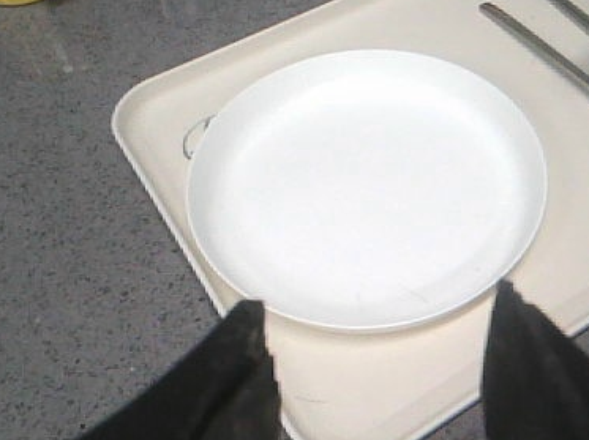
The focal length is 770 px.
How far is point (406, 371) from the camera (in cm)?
34.5
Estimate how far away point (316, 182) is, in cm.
41.3
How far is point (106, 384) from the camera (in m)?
0.35
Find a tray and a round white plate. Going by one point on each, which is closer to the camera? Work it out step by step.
Tray: pixel (370, 393), depth ~ 33.9 cm
Round white plate: pixel (370, 182), depth ~ 41.2 cm
Comparison: 33.9 < 41.2
Answer: tray
